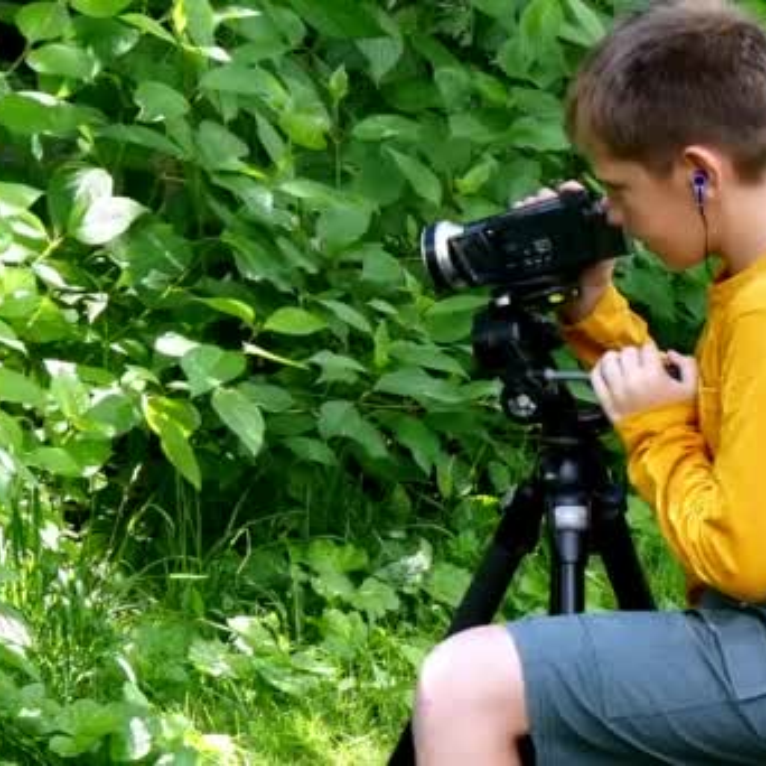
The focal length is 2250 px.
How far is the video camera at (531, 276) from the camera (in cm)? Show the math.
Endpoints: (426, 226), (537, 420)
True size ≈ 28.9 cm
Size in pixels = √((537 - 426)² + (420 - 226)²) = 224 px
Depth = focal length × true size / size in pixels = 2250 × 28.9 / 224 = 290.3 cm
